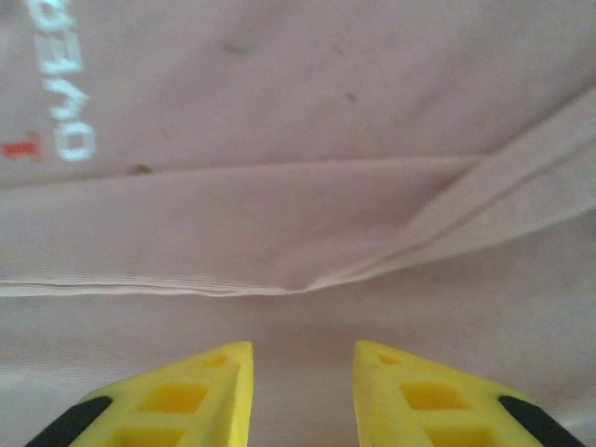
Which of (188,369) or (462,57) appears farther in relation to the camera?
(462,57)

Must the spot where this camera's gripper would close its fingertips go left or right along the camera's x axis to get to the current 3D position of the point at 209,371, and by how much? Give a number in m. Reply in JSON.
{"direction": "left", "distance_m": 0.019}

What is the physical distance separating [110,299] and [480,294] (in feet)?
0.403

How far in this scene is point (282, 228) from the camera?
0.387 feet

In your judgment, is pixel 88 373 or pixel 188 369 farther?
pixel 88 373

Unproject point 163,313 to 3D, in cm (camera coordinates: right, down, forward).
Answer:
(-4.7, 3.2, 12.4)

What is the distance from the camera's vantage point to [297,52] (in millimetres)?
113

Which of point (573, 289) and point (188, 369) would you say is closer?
point (188, 369)

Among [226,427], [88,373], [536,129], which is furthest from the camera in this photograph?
[88,373]

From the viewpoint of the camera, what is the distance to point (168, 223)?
12.2cm

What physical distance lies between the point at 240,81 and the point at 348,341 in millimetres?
91

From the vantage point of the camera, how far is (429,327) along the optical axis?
11.6 centimetres

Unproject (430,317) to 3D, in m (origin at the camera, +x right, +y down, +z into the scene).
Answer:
(0.041, 0.031, 0.115)

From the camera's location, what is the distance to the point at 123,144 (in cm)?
12.2

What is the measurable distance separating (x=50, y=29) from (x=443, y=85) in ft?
0.427

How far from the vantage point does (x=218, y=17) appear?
115 millimetres

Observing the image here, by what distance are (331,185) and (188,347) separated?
0.241ft

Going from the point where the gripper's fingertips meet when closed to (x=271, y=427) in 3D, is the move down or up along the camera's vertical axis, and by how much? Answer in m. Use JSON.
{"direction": "down", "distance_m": 0.035}

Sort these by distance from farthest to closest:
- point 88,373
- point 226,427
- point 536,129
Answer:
point 88,373
point 536,129
point 226,427

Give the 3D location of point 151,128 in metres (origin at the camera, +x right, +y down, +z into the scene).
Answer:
(-0.050, -0.031, 0.120)

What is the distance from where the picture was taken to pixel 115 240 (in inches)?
4.88

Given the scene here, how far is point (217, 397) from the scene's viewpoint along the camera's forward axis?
6.4 cm

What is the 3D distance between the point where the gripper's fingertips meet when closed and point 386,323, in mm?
36

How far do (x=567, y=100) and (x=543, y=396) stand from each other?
0.297ft

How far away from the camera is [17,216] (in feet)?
0.415

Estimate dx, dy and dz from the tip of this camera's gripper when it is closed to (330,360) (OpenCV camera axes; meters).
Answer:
(0.009, 0.011, 0.026)

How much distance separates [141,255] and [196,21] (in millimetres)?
79
